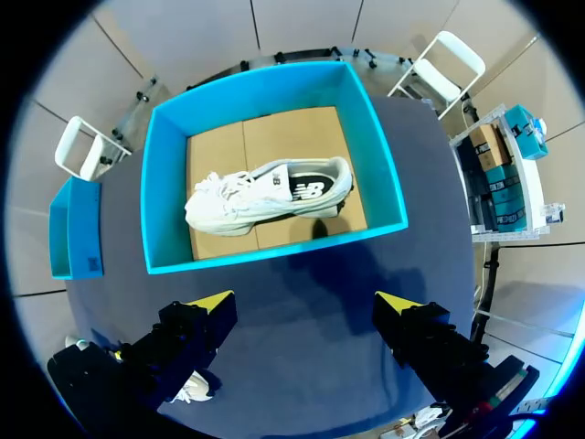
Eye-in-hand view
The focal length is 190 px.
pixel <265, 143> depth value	36.5 cm.
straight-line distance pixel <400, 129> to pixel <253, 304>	51.1 cm.
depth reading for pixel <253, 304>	34.4 cm.
